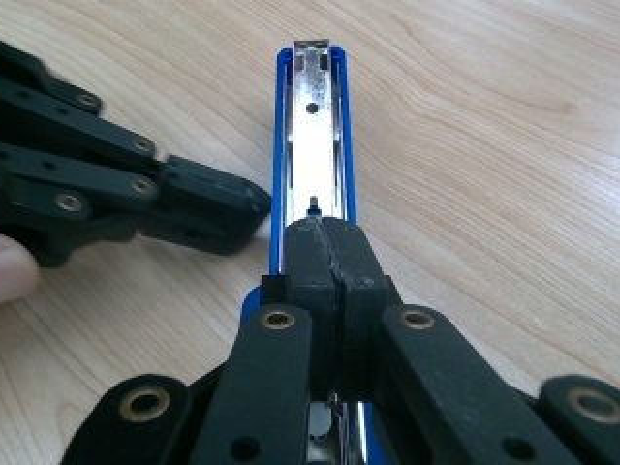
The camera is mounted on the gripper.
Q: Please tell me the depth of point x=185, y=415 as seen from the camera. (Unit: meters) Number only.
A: 0.053
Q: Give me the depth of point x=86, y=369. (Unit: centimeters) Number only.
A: 13.8
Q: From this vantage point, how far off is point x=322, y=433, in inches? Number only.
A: 3.3
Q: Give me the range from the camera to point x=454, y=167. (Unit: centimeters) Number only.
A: 17.5
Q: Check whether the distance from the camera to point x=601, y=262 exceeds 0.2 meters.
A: Nope
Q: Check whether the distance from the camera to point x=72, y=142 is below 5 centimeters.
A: Nope
